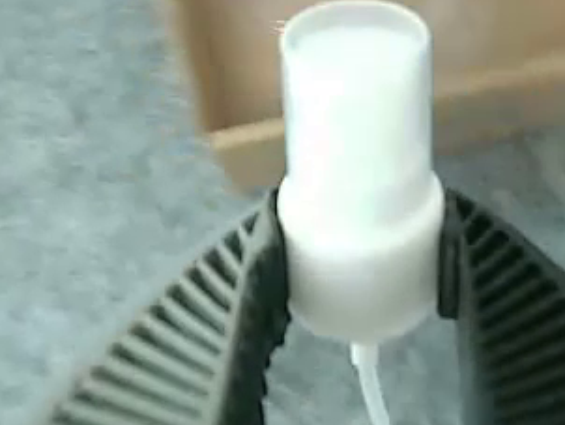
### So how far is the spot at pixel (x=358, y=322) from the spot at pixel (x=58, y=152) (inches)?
Somewhere around 8.6 inches.

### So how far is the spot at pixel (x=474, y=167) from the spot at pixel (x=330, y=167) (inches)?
Somewhere around 8.0 inches.

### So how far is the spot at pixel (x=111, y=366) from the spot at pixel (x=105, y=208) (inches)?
Somewhere around 8.6 inches.

